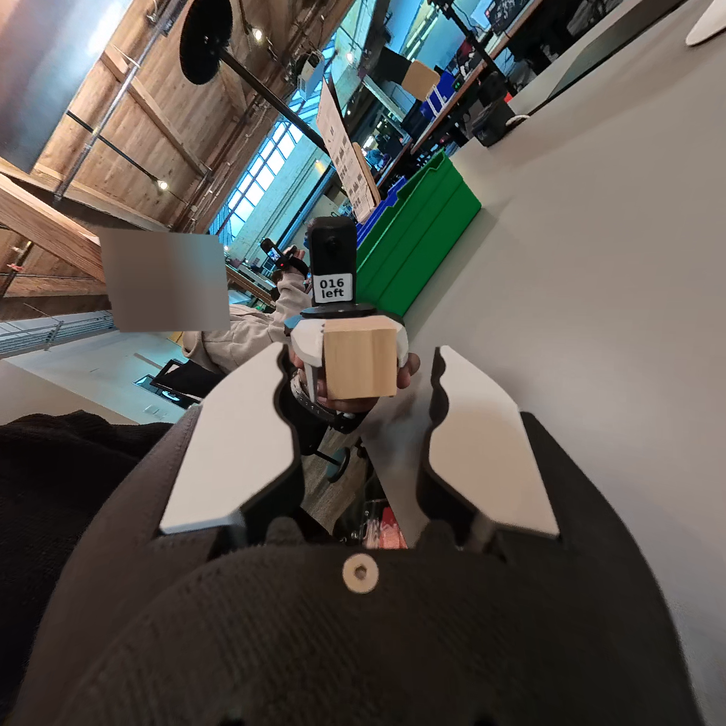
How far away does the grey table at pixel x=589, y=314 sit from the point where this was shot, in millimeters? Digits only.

197

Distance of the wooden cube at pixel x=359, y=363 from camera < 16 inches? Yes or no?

Yes

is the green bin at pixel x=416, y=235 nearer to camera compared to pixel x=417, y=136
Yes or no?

Yes

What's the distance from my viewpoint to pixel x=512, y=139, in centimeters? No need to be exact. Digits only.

54

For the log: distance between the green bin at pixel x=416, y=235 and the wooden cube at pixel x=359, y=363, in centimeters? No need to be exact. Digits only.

35

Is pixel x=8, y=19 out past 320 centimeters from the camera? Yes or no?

No

